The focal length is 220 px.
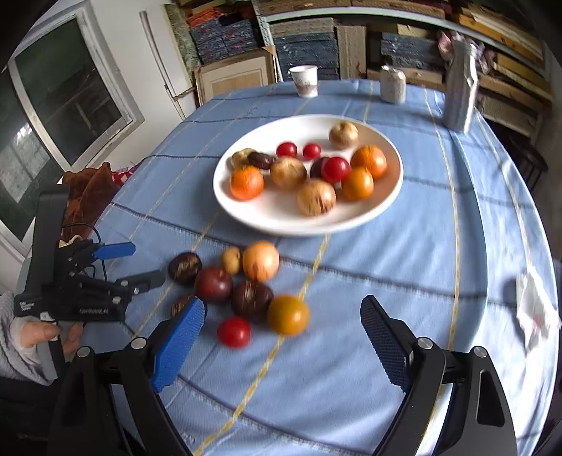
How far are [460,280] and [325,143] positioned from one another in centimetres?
28.2

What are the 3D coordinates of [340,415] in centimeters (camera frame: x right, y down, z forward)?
(4.9, 15.4, 12.6)

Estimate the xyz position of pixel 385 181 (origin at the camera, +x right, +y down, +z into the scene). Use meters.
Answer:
(0.129, -0.059, 0.247)

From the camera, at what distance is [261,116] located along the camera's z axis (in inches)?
19.05

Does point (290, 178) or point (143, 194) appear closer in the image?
point (290, 178)

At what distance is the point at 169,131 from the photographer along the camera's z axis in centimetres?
132.7

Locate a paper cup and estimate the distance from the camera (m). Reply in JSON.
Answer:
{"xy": [304, 80], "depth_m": 0.472}

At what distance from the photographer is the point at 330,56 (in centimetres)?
102.8

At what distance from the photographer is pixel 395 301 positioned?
0.590 feet

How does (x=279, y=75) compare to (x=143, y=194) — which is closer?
(x=143, y=194)

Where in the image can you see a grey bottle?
[460, 93]

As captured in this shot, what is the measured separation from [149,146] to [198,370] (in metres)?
1.492

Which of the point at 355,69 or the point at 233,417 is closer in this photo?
the point at 233,417

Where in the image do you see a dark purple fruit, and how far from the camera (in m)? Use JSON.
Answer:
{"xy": [185, 268], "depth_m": 0.233}

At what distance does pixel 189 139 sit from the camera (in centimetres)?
49.3

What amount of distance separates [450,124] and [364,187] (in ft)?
1.103

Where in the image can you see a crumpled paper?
(535, 310)

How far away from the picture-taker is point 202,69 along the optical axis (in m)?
1.240

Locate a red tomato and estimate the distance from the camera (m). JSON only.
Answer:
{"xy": [234, 332], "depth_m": 0.172}

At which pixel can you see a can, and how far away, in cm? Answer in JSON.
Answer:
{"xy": [392, 84], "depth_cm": 38.0}

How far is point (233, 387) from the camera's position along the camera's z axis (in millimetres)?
156

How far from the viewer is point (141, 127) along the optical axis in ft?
3.680

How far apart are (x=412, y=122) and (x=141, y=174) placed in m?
0.626
